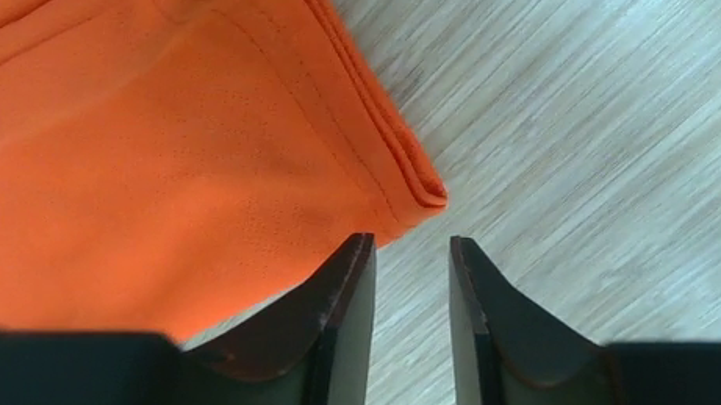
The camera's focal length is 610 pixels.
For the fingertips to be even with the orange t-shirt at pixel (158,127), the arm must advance 2.3 centimeters.
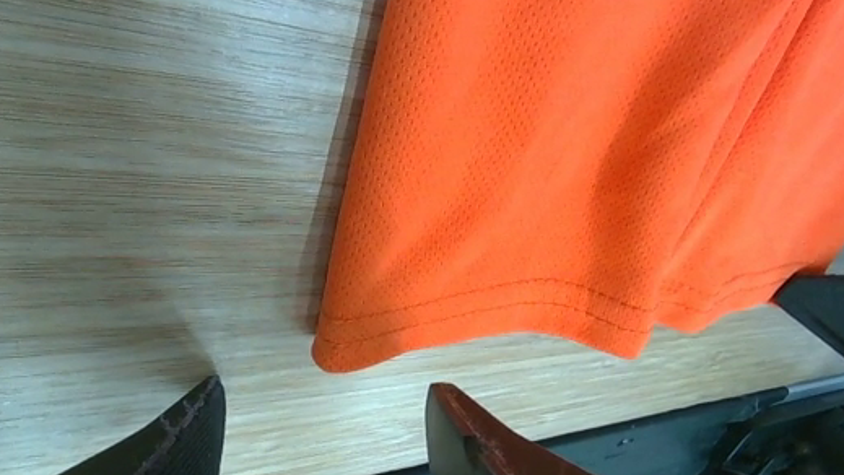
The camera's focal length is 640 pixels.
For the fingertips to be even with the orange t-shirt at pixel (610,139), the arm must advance 4.8 centimeters.
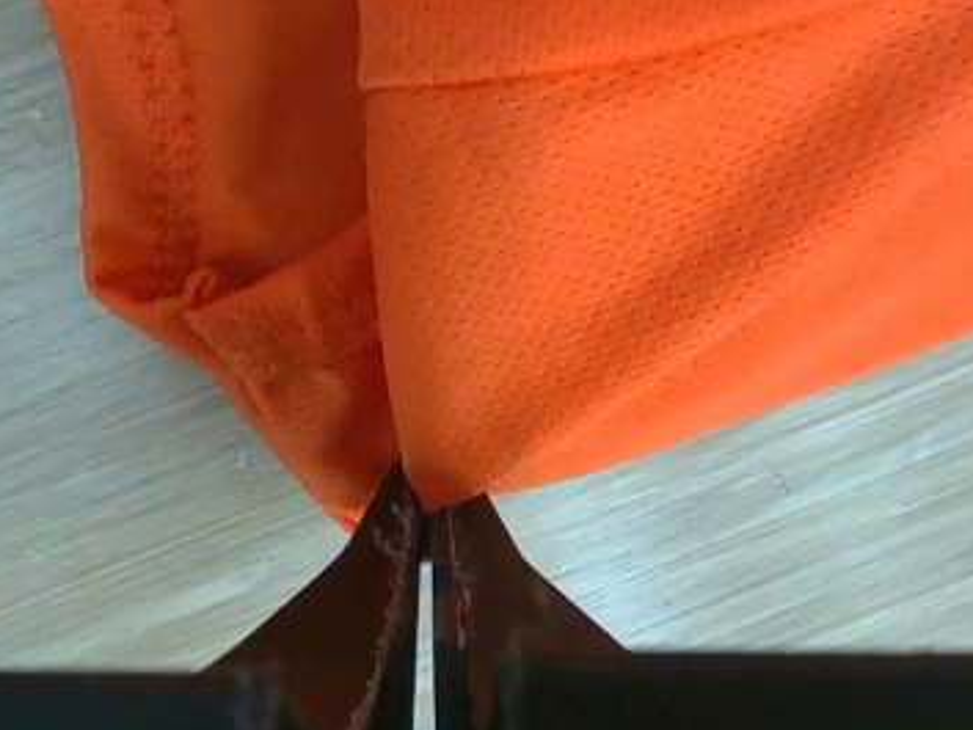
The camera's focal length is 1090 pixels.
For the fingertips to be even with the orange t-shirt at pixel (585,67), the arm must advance 1.3 centimeters.
